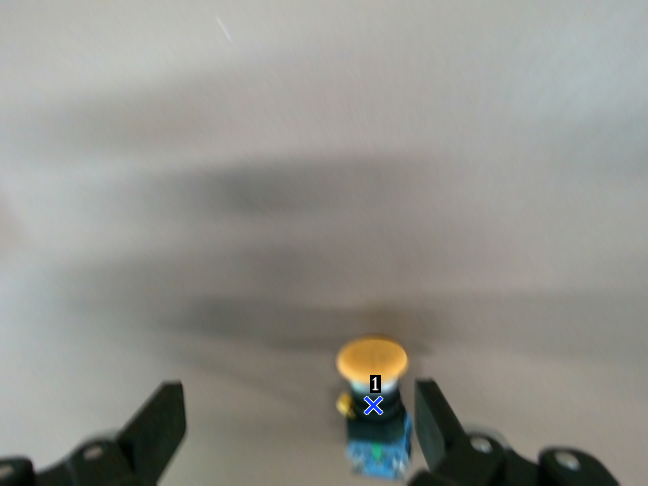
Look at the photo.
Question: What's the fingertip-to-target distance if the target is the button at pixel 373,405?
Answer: 3.0 inches

